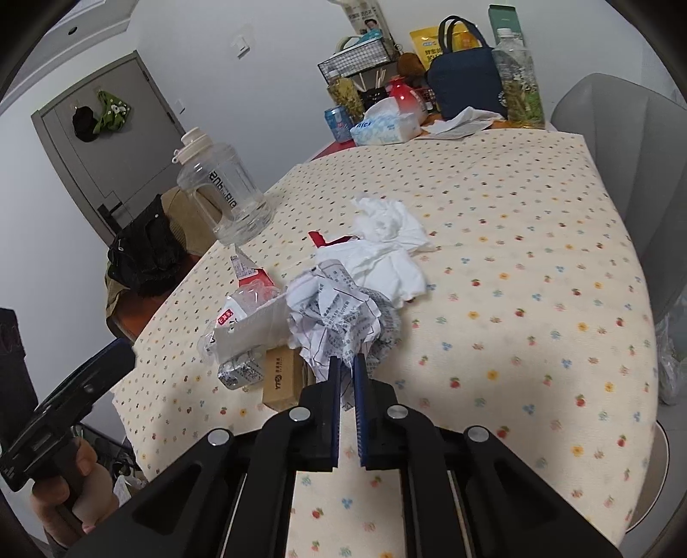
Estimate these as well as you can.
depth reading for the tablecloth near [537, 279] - 17.2 centimetres
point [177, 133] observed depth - 129.6 centimetres
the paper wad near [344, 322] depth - 13.2 centimetres
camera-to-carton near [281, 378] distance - 17.2 centimetres
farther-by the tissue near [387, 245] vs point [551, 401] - 11.6 centimetres
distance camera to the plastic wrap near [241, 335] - 17.9 centimetres
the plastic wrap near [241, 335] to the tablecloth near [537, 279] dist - 23.5 centimetres
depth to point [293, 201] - 47.9 centimetres
